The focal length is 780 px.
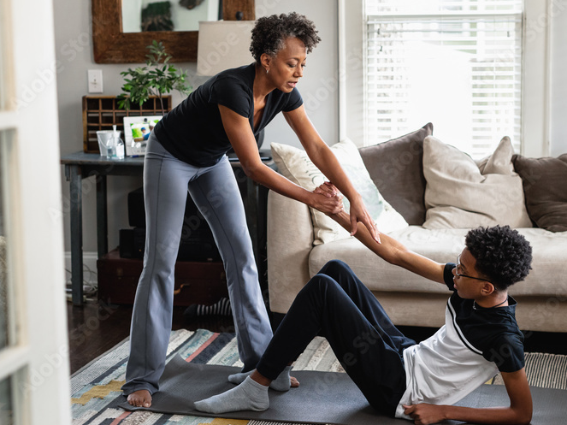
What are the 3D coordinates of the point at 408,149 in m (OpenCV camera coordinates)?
(0.59, -0.30, 3.72)

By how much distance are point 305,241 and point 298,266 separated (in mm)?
108

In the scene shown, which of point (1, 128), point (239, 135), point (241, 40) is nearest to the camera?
point (1, 128)

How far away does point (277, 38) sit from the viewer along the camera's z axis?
2331mm

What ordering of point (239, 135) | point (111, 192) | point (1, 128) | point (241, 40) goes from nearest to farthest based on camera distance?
point (1, 128) < point (239, 135) < point (241, 40) < point (111, 192)

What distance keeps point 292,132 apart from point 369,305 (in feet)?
6.17

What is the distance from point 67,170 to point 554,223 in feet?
7.73

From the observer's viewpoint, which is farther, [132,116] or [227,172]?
[132,116]

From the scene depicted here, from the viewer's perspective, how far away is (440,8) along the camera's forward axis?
12.7ft

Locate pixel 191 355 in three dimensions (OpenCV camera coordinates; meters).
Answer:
(-0.37, 0.58, 3.15)

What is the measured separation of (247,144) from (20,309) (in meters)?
1.36

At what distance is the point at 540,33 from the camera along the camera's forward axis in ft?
12.5

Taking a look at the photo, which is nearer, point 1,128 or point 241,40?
point 1,128

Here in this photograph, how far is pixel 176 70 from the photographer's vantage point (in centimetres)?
406

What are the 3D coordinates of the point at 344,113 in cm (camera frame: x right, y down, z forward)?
(32, -51, 405)

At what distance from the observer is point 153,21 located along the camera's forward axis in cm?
414

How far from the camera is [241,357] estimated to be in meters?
2.80

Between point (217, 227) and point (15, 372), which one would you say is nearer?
point (15, 372)

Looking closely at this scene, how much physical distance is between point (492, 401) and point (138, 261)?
6.46ft

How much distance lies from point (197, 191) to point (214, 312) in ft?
4.02

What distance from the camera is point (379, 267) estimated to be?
122 inches

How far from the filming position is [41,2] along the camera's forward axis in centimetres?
103

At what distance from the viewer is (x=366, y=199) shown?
133 inches
